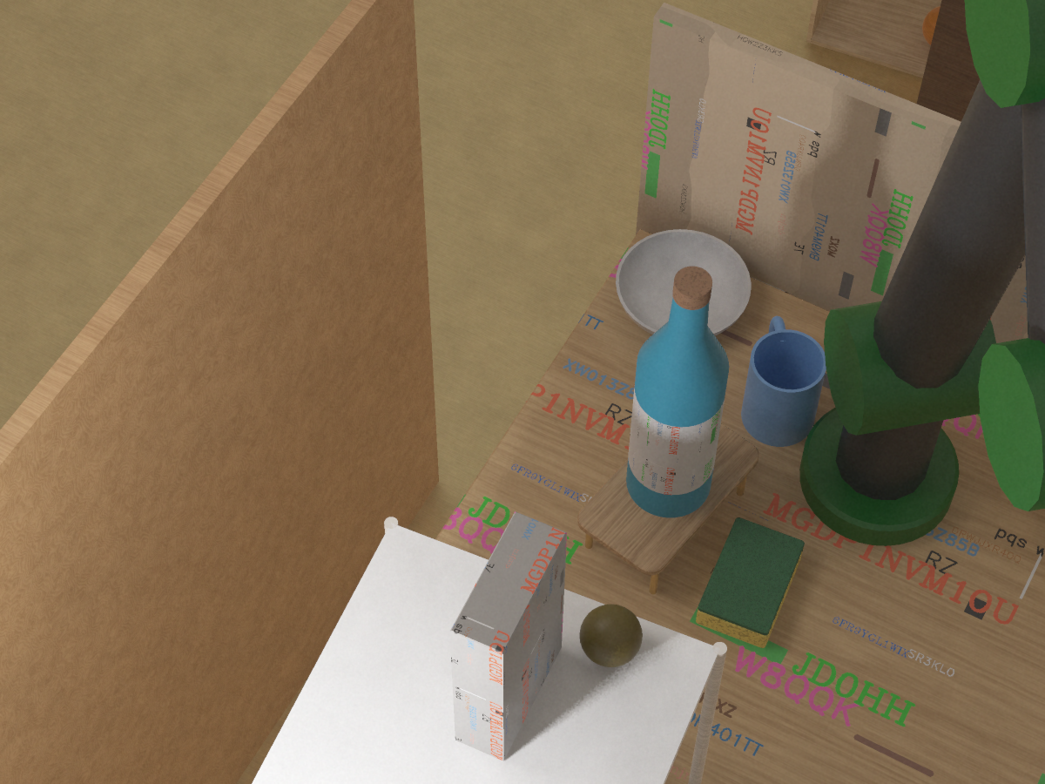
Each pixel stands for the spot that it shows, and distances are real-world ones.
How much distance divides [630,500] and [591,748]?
414 millimetres

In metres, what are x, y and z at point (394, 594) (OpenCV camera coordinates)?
(-0.095, 0.150, 1.563)

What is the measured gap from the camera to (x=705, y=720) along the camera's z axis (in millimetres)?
1634

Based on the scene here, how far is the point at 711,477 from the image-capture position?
1863 mm

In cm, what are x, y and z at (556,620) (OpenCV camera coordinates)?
(2.4, 16.0, 147.8)

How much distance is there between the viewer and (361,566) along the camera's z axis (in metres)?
2.65

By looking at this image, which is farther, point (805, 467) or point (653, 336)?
point (805, 467)

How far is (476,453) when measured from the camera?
2.82m

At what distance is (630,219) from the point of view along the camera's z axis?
3.04 meters

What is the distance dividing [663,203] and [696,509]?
0.37 m

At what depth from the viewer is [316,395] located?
225.6 centimetres

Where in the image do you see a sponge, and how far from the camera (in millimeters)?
(750,582), 1865 millimeters

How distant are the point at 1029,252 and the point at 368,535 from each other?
4.648ft

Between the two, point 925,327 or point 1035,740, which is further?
point 1035,740

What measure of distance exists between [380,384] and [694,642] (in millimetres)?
951

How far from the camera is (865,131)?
1865mm

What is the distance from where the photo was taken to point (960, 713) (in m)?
1.83

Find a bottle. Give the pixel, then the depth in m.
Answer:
[677,405], 1.715 m

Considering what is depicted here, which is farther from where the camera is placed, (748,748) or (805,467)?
(805,467)
